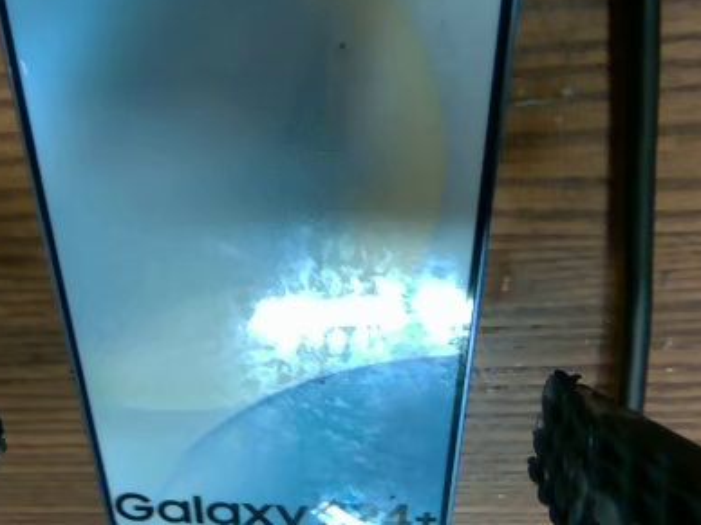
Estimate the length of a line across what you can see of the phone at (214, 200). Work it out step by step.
True size ≈ 7.5 cm
Endpoints: (37, 200), (490, 200)
Apparent size = 490 - 37 = 453 px
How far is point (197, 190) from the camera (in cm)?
9.6
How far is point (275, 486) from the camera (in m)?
0.12
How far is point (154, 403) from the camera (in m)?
0.12
